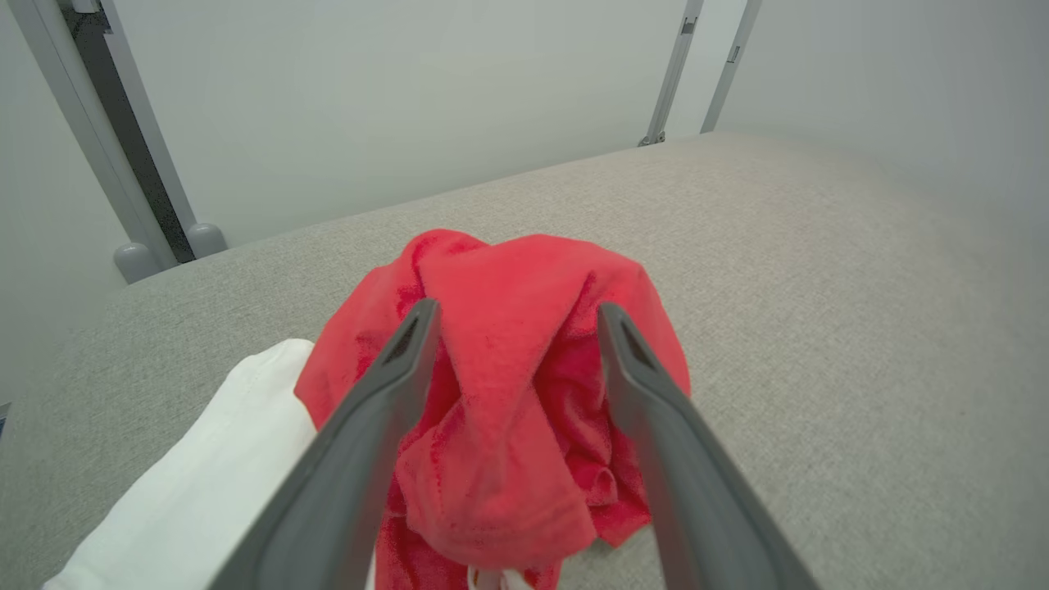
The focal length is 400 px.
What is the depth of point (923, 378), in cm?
26.1
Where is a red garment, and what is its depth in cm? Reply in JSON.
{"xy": [515, 486], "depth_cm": 10.4}
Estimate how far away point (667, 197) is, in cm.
43.4
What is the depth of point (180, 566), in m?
0.15
